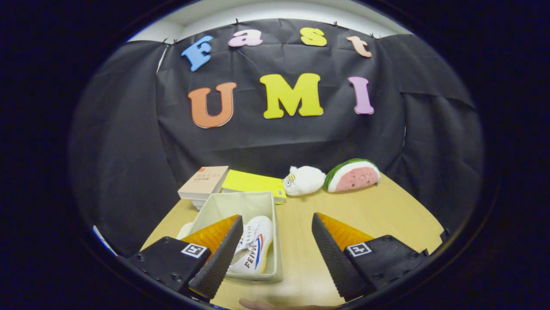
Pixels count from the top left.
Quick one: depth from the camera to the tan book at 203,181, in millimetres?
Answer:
Somewhere near 505 mm.
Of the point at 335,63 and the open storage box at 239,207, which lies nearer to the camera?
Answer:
It looks like the open storage box at 239,207 is nearer.
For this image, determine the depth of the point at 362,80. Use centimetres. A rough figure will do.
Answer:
Maybe 63 cm.
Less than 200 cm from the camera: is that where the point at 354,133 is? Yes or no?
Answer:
yes
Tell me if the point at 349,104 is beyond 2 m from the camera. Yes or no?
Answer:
no
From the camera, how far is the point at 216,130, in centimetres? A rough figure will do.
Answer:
The point at 216,130 sits about 73 cm away.
